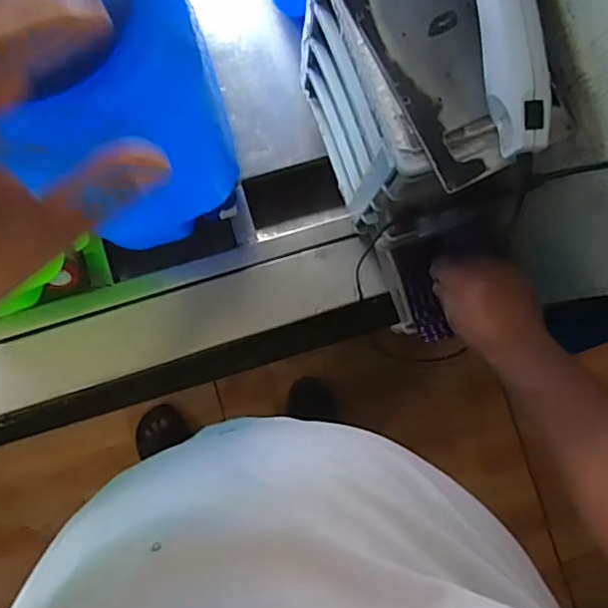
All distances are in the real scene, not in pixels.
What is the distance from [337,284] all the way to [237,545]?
0.439 meters

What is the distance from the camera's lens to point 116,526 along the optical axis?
1.033ft

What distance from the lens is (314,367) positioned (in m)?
1.218

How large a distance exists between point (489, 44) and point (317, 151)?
0.937ft

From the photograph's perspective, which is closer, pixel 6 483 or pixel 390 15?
pixel 390 15

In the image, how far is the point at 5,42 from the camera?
0.198 metres

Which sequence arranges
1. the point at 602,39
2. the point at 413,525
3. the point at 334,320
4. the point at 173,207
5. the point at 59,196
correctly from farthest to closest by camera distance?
the point at 334,320 > the point at 173,207 > the point at 602,39 > the point at 413,525 > the point at 59,196

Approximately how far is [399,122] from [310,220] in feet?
0.901

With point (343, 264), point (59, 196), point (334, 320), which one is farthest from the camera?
point (334, 320)

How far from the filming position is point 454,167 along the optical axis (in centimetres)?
45.4

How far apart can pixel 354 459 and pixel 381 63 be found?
0.995 ft

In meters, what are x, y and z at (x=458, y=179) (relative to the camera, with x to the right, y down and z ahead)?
(0.121, -0.096, 0.452)

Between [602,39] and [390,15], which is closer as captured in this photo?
[602,39]

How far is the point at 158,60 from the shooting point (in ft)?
1.137

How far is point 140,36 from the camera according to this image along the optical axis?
32.2cm

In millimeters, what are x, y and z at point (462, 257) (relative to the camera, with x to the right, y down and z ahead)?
(146, -43, 536)

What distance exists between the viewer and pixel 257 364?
1202mm

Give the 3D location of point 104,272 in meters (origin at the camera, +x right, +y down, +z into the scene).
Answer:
(-0.227, -0.037, 0.687)

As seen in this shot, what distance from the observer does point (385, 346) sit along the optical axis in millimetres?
1200

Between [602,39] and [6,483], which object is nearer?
[602,39]

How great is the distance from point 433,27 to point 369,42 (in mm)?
54

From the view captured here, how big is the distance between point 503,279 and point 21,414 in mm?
1083

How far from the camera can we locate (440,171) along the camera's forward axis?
45.4 centimetres
